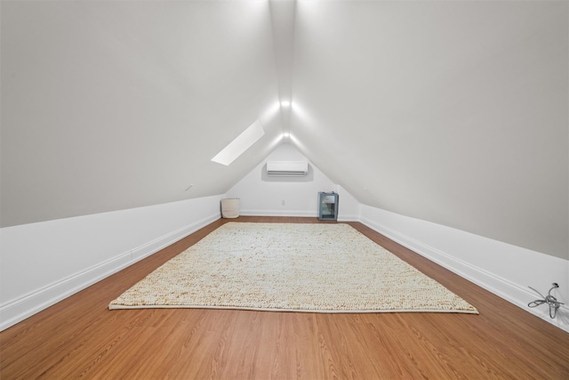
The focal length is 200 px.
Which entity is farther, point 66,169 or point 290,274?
point 290,274

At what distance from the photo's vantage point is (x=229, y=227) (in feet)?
13.9

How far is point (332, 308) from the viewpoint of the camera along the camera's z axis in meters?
1.53

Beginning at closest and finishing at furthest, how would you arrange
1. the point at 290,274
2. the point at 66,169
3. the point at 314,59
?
the point at 66,169 → the point at 314,59 → the point at 290,274

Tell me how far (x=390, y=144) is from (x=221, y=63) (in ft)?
5.03

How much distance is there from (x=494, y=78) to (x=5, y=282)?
9.62 feet

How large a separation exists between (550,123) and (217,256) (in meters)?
2.86

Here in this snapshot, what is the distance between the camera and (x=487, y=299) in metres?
1.71

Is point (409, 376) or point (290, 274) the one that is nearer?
point (409, 376)

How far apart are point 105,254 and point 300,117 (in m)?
3.02

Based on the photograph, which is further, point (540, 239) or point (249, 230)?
point (249, 230)

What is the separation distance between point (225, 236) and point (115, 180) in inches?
84.2

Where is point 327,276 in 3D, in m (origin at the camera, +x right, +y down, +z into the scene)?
(0.46, 0.91, 2.07)

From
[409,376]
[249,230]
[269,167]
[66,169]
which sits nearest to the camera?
[409,376]

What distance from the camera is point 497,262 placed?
1831 millimetres

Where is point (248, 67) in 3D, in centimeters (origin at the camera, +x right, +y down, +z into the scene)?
(-30, -103, 164)

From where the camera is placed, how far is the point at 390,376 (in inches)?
39.9

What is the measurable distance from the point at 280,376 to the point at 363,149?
213 centimetres

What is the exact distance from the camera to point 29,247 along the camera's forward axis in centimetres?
143

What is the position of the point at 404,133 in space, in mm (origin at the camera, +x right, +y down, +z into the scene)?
(910, -426, 1485)

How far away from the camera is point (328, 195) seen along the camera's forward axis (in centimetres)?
529

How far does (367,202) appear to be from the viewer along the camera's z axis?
453 centimetres

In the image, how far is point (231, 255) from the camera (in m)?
2.60
